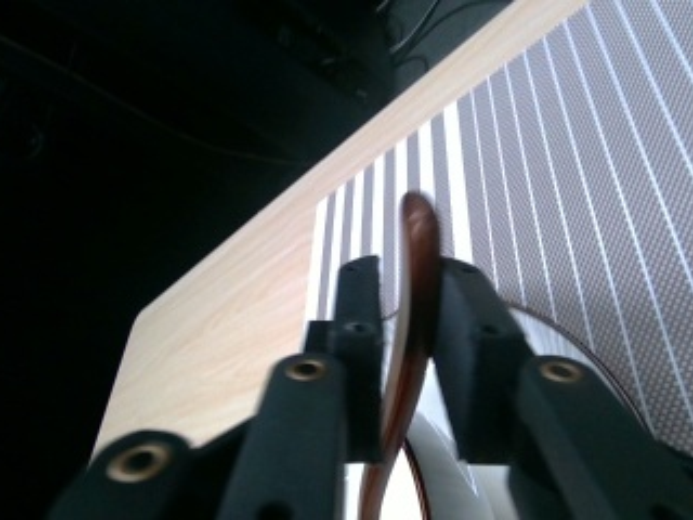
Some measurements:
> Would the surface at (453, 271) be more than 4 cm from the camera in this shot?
Yes.
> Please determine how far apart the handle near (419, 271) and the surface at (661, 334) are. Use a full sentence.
distance from the handle near (419, 271) to the surface at (661, 334) is roughly 12.0 cm
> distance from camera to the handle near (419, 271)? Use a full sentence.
The estimated depth of the handle near (419, 271) from the camera is 9.3 cm.
